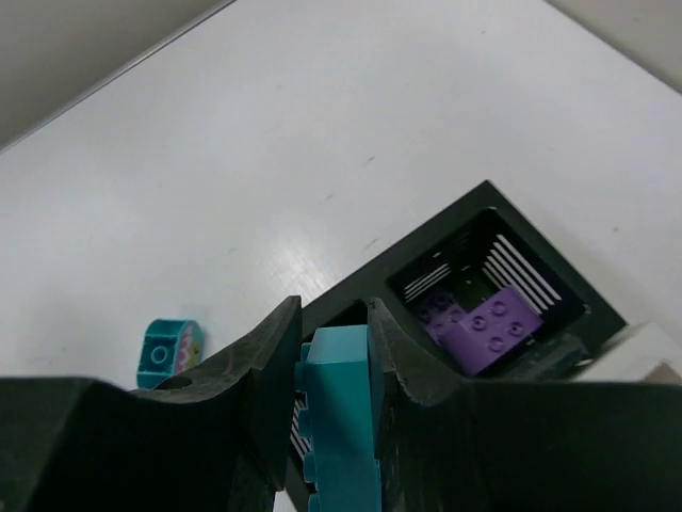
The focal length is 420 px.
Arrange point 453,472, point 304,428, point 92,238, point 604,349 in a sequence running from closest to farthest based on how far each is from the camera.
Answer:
1. point 453,472
2. point 304,428
3. point 604,349
4. point 92,238

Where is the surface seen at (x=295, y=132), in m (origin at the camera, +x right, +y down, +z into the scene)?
(-0.057, -0.126, 0.437)

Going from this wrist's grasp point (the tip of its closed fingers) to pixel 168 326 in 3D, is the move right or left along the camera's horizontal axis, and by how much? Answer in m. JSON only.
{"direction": "left", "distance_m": 0.148}

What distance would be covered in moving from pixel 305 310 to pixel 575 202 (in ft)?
0.89

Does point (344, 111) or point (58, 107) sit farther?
point (58, 107)

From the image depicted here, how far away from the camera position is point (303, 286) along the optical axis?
14.86 inches

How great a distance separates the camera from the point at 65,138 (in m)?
0.48

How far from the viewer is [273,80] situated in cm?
46.6

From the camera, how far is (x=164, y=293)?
0.40 m

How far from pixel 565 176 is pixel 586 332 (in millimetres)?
213

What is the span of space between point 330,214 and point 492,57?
0.24 m

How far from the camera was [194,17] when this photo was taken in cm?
55.8

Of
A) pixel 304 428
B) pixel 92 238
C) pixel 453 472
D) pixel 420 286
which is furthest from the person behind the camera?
pixel 92 238

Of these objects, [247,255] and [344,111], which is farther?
[344,111]

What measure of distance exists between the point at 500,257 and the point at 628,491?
0.26m

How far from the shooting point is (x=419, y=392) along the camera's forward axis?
7.0cm

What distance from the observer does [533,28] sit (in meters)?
0.44

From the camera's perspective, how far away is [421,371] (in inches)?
3.23

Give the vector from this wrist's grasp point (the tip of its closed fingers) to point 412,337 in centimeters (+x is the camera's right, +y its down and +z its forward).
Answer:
(3.9, 2.5, 7.2)

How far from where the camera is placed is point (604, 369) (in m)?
0.20

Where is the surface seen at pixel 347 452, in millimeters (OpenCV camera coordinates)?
(-1, 63, 131)

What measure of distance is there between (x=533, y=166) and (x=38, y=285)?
1.639ft

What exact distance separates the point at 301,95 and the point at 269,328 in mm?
394

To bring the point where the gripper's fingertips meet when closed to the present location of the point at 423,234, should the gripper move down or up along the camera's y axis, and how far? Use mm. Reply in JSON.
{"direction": "up", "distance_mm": 30}

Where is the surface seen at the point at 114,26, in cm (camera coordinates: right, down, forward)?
(-29.4, -28.2, 51.5)

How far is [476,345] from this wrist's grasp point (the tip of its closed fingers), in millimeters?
143

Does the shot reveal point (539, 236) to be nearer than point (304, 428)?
No
